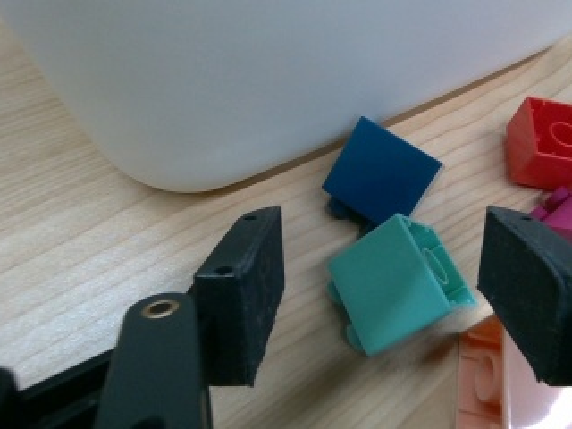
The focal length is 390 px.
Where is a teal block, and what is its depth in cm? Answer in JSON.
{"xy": [395, 283], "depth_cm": 11.0}
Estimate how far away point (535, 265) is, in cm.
7.5
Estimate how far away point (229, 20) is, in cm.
8.3
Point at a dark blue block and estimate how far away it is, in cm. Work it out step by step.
Position in the image: (381, 168)
Opposite edges: (338, 156), (416, 202)
Size in pixels = sqrt((416 - 338)**2 + (202 - 156)**2) = 91 px
Real size ~ 3.1 cm
Distance from the camera = focal length * real size / size in pixels = 390 * 3.1 / 91 = 13.3 cm
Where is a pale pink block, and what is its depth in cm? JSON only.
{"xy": [503, 383], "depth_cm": 9.5}
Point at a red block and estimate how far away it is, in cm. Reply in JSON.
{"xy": [558, 142], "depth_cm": 15.1}
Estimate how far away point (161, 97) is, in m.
0.092
